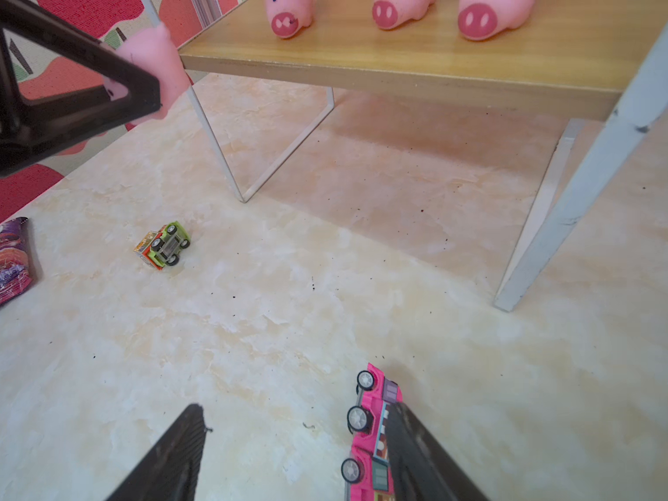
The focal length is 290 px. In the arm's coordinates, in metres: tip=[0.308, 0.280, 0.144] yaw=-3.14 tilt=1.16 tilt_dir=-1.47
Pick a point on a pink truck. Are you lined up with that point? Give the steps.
Pink truck: pixel (368, 438)
Spot straight below the gripper: (339, 468)
Offset right in the picture ≈ 0.021 m
Offset up in the picture ≈ 0.011 m
Picture right, in the arm's axes = (cos(yaw), sin(yaw)) = (cos(-3.14), sin(-3.14)) = (-1.000, -0.002)
Picture up, in the arm's axes = (-sin(yaw), cos(yaw)) = (0.002, -1.000)
Move = offset right × picture right + offset up × picture up = 0.021 × (-1.000, -0.002) + 0.011 × (0.002, -1.000) = (-0.021, -0.011) m
Target = tip + move = (0.308, 0.280) + (-0.021, -0.011) = (0.287, 0.269) m
Distance to move = √((-0.021)² + (-0.011)²) = 0.024 m
Lined up (within 0.02 m)? 0.024 ≥ 0.02, so no
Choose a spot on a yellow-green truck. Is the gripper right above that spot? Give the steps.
Yellow-green truck: pixel (165, 245)
Spot straight below the gripper: (339, 468)
Offset right in the picture ≈ -0.173 m
Offset up in the picture ≈ 0.192 m
Picture right, in the arm's axes = (cos(yaw), sin(yaw)) = (cos(-3.14), sin(-3.14)) = (-1.000, -0.002)
Picture up, in the arm's axes = (-sin(yaw), cos(yaw)) = (0.002, -1.000)
Move = offset right × picture right + offset up × picture up = -0.173 × (-1.000, -0.002) + 0.192 × (0.002, -1.000) = (0.173, -0.192) m
Target = tip + move = (0.308, 0.280) + (0.173, -0.192) = (0.481, 0.088) m
Distance to move = √(0.173² + (-0.192)²) = 0.258 m
Lined up (within 0.02 m)? 0.258 ≥ 0.02, so no
